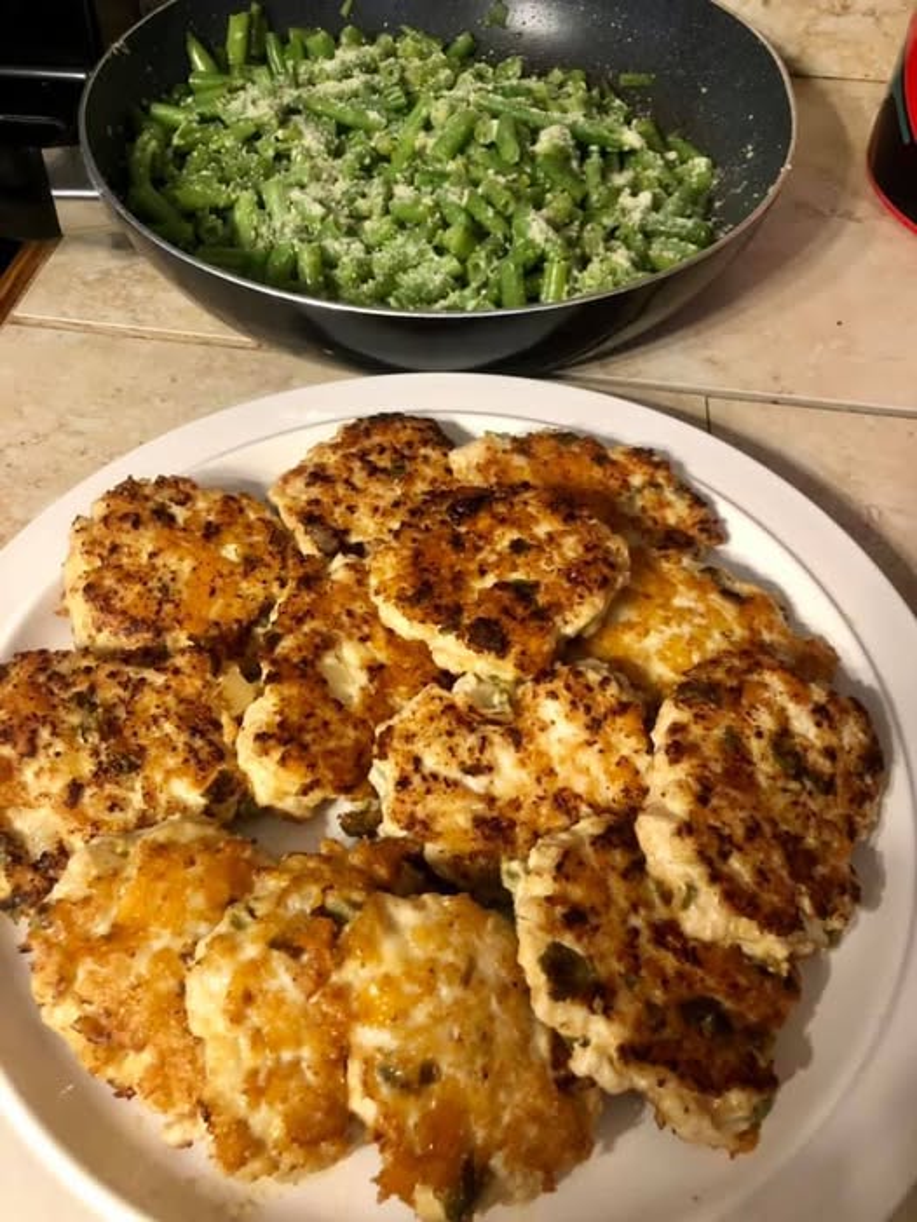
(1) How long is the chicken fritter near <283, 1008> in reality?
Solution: Around 3.3 inches.
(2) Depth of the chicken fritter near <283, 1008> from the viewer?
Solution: Around 16.3 inches.
